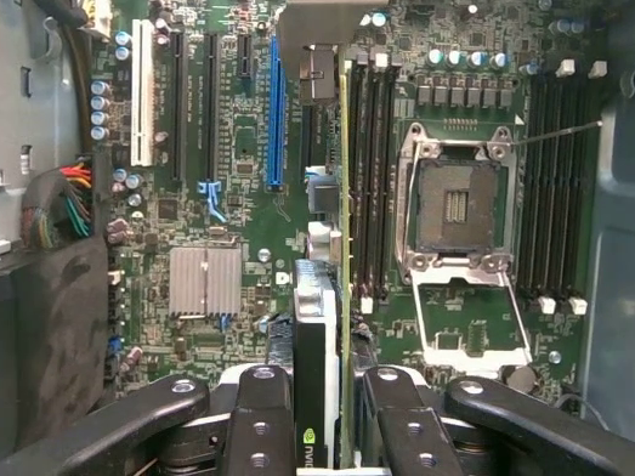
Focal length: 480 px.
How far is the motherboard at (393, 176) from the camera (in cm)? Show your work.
True size ≈ 30.4 cm
Edge pixels: (113, 172), (591, 179)
Size in the image = √((591 − 113)² + (179 − 172)²) = 478 px
Depth = focal length × true size ÷ size in the image = 480 × 30.4 ÷ 478 = 30.5 cm
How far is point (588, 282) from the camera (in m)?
0.309
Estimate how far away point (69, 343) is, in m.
0.233
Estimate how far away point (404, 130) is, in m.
0.301
